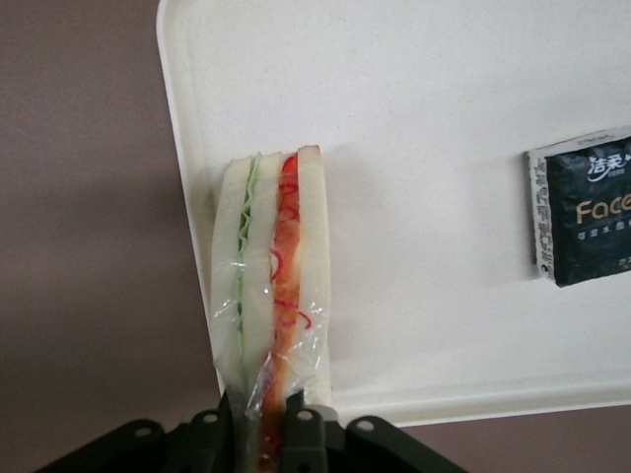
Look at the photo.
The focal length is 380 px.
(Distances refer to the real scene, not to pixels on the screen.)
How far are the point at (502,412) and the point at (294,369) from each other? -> Approx. 19.3 cm.
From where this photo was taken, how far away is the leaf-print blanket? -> No leaf-print blanket in view.
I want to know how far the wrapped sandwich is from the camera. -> Approx. 14.1 cm.
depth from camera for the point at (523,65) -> Approx. 19.8 cm.
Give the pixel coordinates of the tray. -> (413,118)
